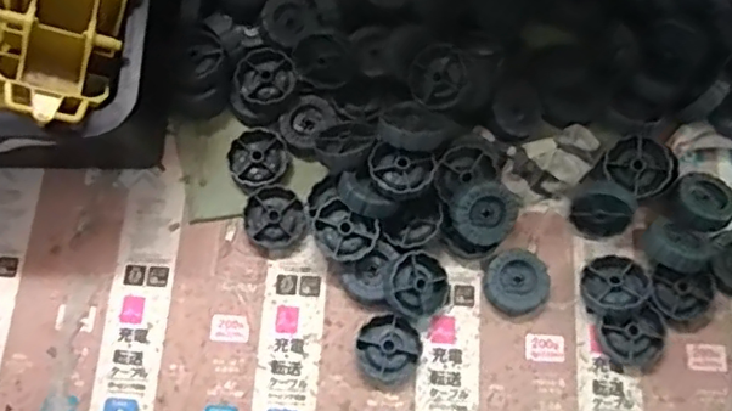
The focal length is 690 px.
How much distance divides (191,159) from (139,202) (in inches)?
1.71

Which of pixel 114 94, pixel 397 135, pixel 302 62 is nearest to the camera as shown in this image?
pixel 114 94

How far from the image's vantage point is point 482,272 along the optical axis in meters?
0.431

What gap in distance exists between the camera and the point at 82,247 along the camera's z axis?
0.441 metres

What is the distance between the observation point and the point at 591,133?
1.478 feet

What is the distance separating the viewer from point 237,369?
1.367 ft

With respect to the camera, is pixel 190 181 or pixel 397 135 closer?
pixel 397 135

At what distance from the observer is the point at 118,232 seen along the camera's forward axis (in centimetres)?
44.4

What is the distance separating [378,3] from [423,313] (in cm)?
19.5

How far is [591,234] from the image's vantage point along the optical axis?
1.421 ft

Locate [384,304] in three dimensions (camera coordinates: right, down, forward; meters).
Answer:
(0.011, 0.060, 0.419)

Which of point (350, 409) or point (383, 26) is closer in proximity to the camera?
point (350, 409)

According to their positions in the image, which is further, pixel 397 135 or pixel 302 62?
pixel 302 62

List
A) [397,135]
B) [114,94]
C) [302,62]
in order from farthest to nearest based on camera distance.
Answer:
[302,62]
[397,135]
[114,94]

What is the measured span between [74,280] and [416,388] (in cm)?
22.3

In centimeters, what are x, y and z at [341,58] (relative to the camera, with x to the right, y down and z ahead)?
(-1.6, -9.3, 44.0)

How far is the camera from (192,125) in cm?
46.6

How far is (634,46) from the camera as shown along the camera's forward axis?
0.443 m

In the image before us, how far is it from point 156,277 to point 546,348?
24.5cm

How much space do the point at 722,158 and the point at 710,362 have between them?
5.26 inches

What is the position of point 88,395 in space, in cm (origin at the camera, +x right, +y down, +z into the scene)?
(-16.6, 11.3, 41.2)

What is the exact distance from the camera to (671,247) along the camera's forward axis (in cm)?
40.7

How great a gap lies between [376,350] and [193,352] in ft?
0.365
